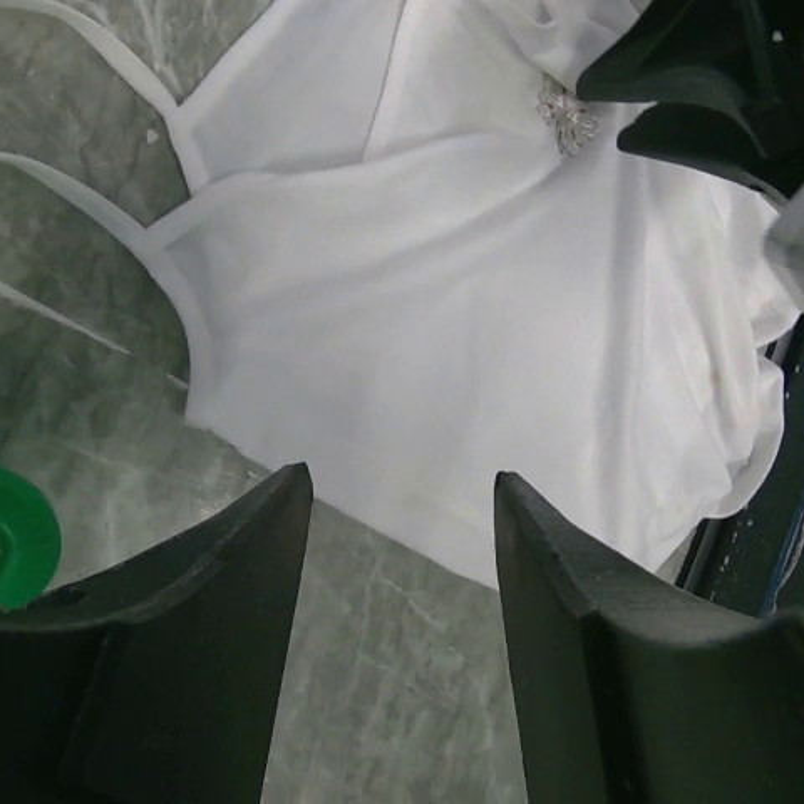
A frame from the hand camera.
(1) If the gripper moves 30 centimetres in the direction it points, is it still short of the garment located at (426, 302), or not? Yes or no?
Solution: no
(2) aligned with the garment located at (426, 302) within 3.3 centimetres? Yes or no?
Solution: no
